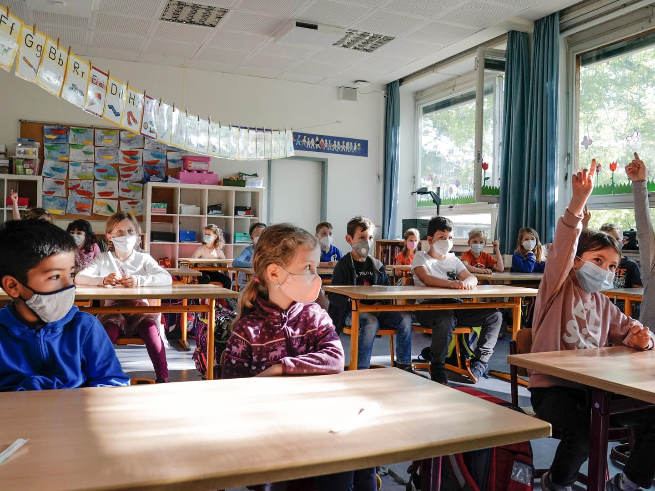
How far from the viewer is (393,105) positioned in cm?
856

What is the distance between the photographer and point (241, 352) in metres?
1.63

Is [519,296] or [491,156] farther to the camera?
[491,156]

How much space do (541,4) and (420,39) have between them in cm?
138

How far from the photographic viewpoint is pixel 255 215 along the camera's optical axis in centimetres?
774

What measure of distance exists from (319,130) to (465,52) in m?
2.35

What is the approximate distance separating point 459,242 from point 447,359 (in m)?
3.47

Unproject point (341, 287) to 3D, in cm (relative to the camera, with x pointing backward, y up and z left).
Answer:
(-348, -25, -8)

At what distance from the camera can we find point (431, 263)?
406cm

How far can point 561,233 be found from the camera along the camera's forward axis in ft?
6.72

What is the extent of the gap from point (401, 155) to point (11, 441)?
8.21 meters

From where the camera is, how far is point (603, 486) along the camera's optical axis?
1.64 meters

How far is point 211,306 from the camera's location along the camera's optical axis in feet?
10.4

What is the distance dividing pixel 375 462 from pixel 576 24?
5.96 meters

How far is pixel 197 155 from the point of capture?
7.69 metres

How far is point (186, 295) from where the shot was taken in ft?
9.68

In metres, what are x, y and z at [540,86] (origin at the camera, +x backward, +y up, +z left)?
(-5.95, 1.62, -2.16)

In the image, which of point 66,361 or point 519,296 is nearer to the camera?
point 66,361

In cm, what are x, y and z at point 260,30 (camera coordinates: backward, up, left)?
(-628, 234, 73)

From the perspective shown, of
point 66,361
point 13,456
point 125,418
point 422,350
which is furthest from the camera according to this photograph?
point 422,350

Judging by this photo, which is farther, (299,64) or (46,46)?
(299,64)

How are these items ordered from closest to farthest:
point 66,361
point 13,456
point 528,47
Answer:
point 13,456 → point 66,361 → point 528,47

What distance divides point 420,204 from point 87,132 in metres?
4.76
